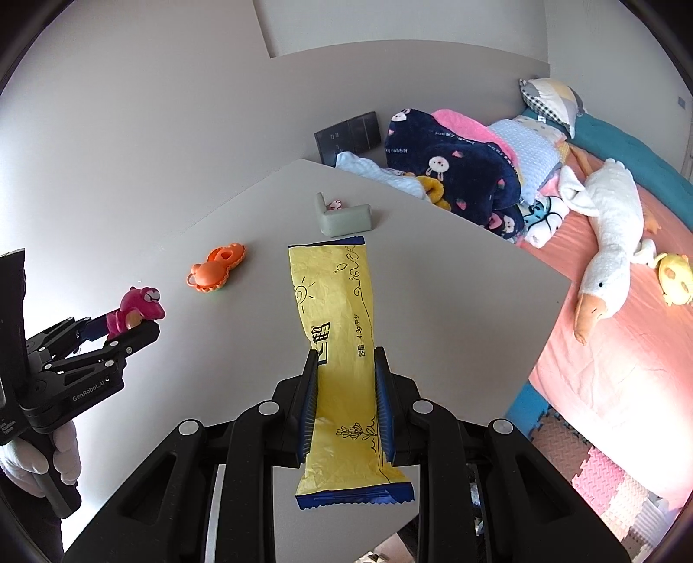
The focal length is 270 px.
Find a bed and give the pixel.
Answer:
(627, 303)

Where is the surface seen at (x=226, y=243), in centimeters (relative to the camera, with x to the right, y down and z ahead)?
(-16.7, -6.7, 34.1)

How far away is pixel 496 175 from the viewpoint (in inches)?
15.06

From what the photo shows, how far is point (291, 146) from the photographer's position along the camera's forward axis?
446 millimetres

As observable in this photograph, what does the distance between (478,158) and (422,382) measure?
0.417 meters

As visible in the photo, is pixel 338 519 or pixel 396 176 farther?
pixel 396 176

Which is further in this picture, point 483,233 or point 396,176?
point 396,176

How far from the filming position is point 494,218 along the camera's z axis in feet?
1.385

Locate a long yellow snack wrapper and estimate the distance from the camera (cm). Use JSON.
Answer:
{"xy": [335, 303], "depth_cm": 13.0}

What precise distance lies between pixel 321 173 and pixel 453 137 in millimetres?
279

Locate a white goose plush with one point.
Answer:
[607, 243]

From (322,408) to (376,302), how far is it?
146 mm

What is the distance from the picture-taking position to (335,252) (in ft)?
0.507

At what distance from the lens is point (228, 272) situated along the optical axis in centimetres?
28.5

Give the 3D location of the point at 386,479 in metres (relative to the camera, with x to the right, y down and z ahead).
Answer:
(0.015, 0.070, 0.080)

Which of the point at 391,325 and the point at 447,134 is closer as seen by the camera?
the point at 391,325

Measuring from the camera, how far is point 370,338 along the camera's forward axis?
0.118 metres

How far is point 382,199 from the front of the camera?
1.091 ft

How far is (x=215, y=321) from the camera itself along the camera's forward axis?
0.849 feet

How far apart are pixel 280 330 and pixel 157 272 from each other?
0.876 ft
